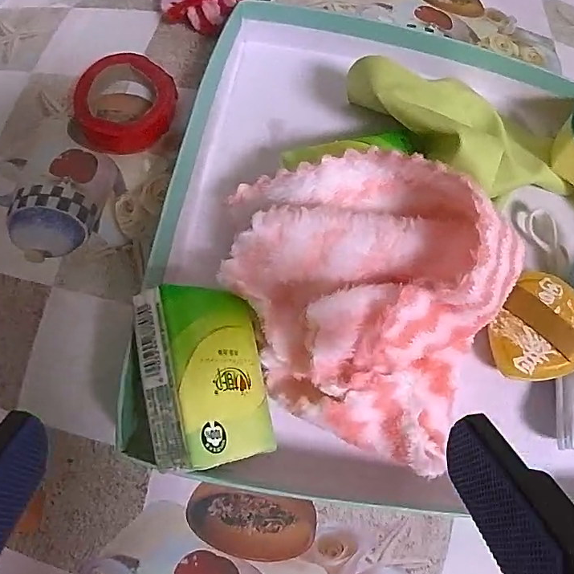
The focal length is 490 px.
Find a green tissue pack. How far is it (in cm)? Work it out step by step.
Position in the image: (210, 372)
Opposite edges: (183, 286), (213, 467)
Size in pixels = sqrt((213 - 183)**2 + (467 - 286)**2) = 183 px
True size ~ 6.2 cm
Distance = focal length * true size / size in pixels = 490 * 6.2 / 183 = 16.6 cm
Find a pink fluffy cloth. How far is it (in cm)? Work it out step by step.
Position in the image: (362, 282)
Opposite edges: (304, 417), (407, 154)
Size in pixels = sqrt((407 - 304)**2 + (417 - 154)**2) = 282 px
True size ~ 10.5 cm
Distance = focal length * true size / size in pixels = 490 * 10.5 / 282 = 18.2 cm
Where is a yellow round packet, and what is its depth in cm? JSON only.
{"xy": [540, 325], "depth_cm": 18.5}
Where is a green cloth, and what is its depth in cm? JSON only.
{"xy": [441, 114], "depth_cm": 18.5}
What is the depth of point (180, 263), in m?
0.217
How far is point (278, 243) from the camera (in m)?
0.182
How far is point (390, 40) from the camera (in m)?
0.242
